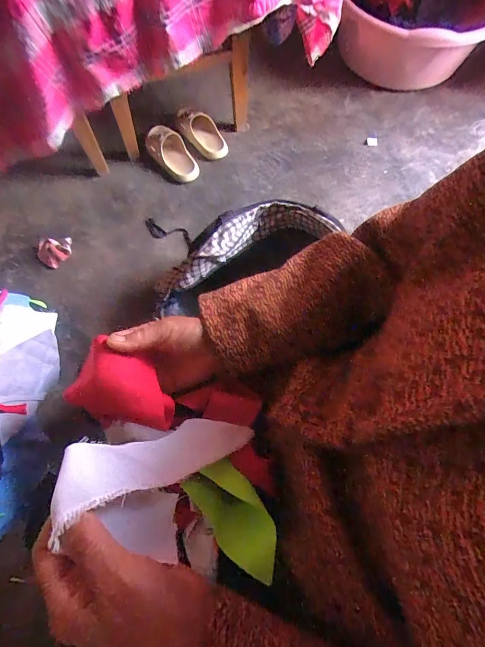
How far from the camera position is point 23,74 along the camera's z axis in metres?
0.672

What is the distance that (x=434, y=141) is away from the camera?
1.089m

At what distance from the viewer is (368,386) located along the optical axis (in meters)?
0.279

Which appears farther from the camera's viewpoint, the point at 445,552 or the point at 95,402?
the point at 95,402

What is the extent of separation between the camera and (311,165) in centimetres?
107.6

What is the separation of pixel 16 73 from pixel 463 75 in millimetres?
1323

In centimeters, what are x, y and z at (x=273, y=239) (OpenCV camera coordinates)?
(7.1, -19.4, 81.8)

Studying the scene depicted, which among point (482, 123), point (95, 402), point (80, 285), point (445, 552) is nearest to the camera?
point (445, 552)

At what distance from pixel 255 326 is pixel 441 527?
218 millimetres

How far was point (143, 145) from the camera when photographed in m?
1.036

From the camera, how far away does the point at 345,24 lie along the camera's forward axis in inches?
39.48

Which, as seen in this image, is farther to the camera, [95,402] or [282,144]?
[282,144]

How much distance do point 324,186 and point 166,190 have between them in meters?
0.463

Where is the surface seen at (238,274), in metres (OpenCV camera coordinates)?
(-0.010, -0.123, 0.878)

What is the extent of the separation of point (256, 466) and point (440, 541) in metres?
0.190

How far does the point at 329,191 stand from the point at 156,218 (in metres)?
0.511

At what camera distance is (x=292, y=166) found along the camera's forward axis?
3.561 ft

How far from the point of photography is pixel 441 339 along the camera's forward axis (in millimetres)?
198

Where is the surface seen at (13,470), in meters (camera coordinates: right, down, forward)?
(-0.234, 0.150, 0.362)

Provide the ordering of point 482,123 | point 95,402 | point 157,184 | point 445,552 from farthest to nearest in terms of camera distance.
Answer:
point 482,123
point 157,184
point 95,402
point 445,552

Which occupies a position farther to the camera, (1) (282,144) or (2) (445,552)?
(1) (282,144)

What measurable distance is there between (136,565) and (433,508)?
0.166 metres

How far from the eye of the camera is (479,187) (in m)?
0.219
